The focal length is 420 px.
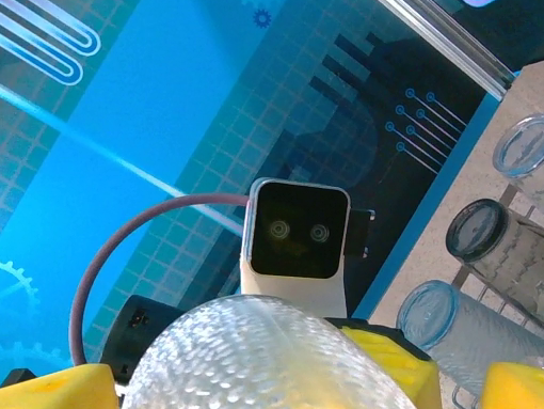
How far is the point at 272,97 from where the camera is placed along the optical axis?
73.8 cm

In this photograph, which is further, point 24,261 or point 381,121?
point 381,121

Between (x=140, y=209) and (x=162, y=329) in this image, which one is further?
(x=140, y=209)

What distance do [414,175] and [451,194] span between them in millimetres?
104

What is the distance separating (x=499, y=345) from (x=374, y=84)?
1.823 ft

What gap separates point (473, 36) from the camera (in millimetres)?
753

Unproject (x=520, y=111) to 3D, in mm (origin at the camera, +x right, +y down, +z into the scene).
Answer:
(405, -152, 668)

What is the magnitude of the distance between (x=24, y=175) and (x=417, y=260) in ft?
2.143

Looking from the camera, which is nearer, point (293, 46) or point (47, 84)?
point (47, 84)

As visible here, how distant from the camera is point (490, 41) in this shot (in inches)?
29.03

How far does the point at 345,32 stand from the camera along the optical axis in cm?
75.1

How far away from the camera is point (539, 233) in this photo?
33.5 centimetres

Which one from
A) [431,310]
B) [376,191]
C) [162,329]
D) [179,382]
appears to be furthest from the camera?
[376,191]

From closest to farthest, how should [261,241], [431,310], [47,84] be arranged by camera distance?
[261,241]
[431,310]
[47,84]

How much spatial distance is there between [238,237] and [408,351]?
24.37 inches

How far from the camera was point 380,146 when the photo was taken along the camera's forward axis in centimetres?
78.2

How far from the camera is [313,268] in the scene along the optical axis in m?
0.186

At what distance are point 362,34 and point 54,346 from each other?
2.497 ft

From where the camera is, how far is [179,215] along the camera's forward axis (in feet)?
2.380

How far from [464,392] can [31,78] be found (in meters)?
0.749

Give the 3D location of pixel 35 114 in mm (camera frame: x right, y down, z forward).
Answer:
(-367, -139, 672)

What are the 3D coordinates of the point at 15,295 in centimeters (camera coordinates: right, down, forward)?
(-41.9, 14.9, 69.0)

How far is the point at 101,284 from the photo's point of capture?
0.711 m
